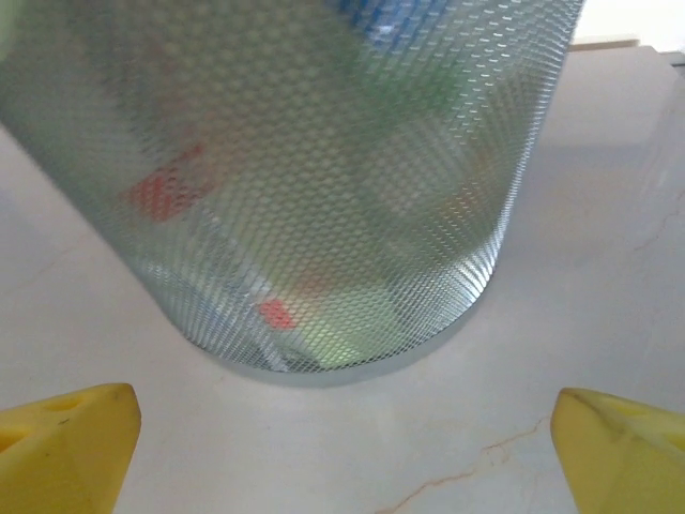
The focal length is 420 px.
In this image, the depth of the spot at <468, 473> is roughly 0.170 m.
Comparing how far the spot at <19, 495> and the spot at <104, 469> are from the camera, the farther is the spot at <104, 469>.
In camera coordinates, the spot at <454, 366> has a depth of 0.202 m.
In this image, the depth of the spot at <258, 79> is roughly 0.085 m.
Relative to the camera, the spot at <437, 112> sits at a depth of 0.103 m.
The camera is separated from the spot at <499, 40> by 0.094 m.
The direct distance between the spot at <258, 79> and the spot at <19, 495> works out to 0.081 m.
